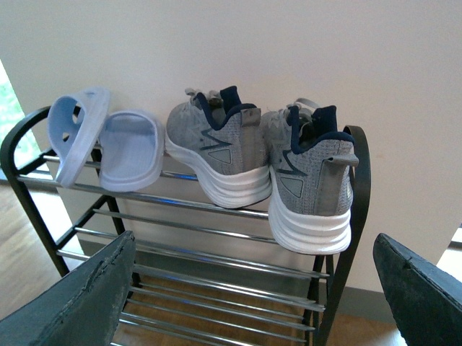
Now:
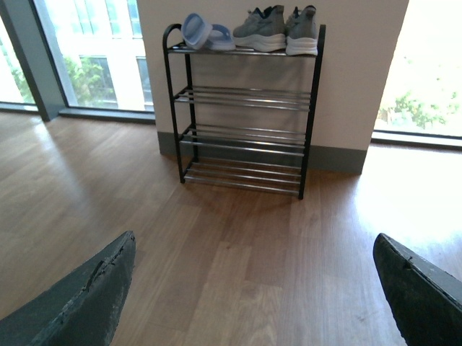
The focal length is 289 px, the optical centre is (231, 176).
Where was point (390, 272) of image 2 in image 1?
on the gripper
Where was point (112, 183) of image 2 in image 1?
hidden
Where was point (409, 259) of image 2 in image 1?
on the gripper
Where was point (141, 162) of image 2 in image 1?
hidden
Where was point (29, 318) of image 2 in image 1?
on the gripper
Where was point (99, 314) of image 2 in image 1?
on the gripper
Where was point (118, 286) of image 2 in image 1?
on the gripper
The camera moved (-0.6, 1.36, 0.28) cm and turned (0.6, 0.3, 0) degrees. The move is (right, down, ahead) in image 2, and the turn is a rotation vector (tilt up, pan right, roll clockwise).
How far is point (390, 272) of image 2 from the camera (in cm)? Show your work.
Same point in image 1: it moves with the camera, so can't triangulate
Depth by eye ≈ 9.0 cm
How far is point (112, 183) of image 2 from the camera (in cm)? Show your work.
Same point in image 1: hidden, so can't triangulate
Depth by eye ≈ 127.3 cm
